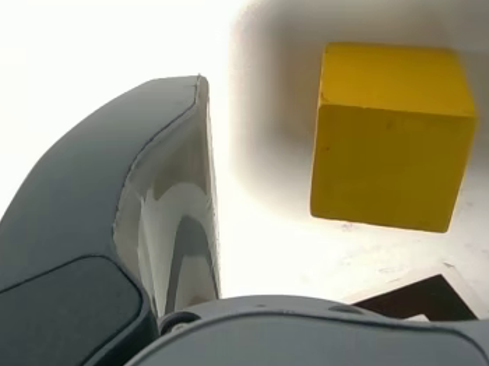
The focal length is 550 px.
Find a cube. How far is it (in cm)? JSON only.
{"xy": [391, 133], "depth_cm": 14.4}
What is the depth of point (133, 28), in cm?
19.1
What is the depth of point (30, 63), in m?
0.210
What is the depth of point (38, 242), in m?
0.079
